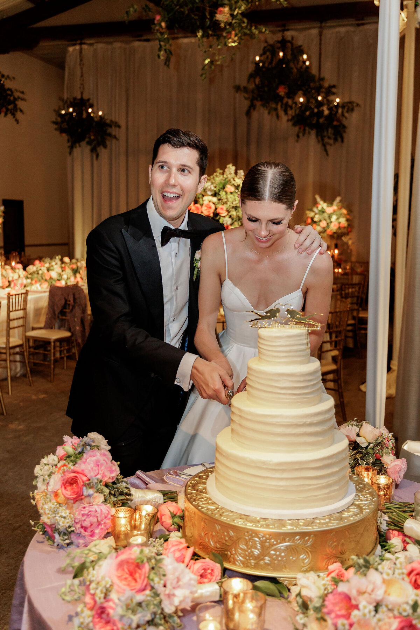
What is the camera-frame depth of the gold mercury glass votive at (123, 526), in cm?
135.6
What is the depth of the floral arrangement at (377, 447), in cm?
179.4
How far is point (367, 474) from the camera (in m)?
1.712
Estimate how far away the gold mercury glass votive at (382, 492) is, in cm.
162.9
